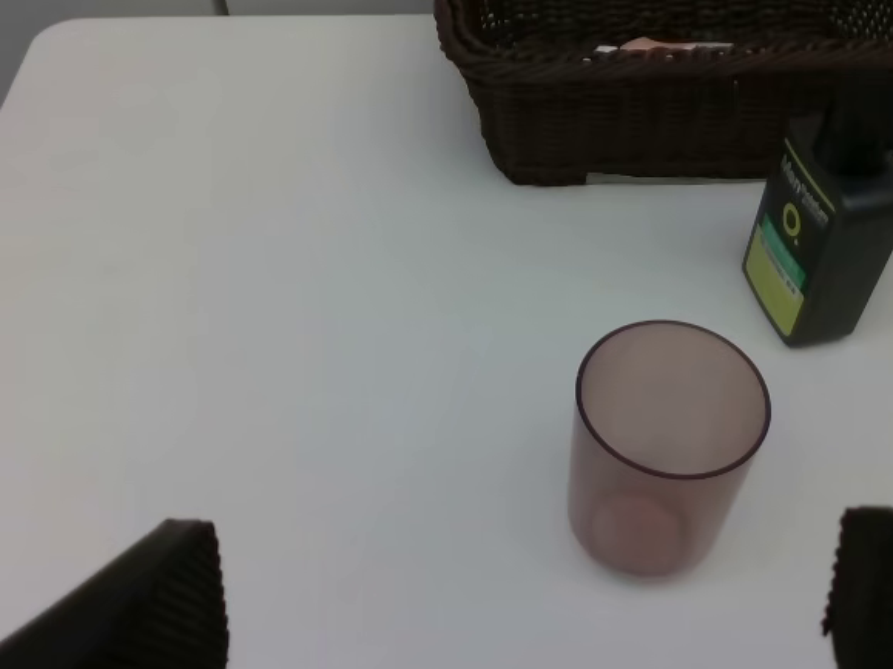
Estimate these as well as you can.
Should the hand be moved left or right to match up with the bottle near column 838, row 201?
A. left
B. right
B. right
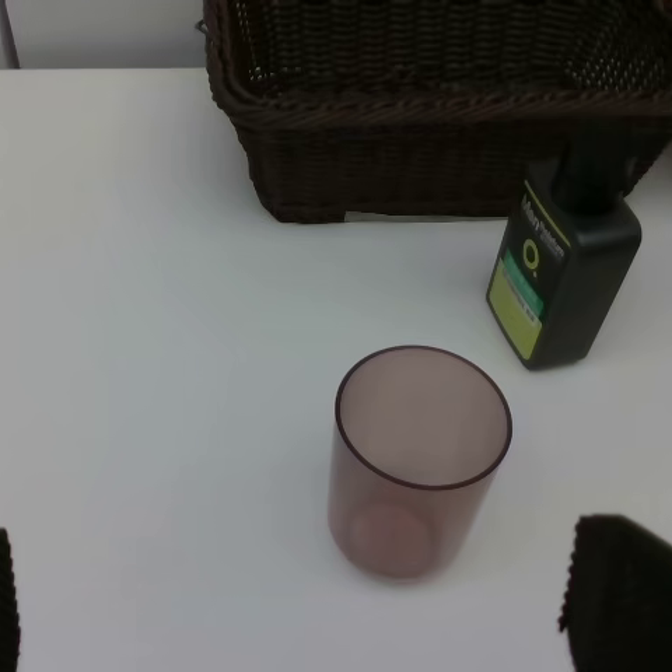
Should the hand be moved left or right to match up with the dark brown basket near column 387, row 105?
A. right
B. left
A. right
